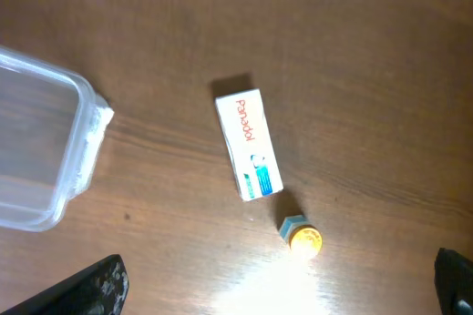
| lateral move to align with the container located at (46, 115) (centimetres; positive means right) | -24.1 |
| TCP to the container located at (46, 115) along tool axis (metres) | 0.234 |
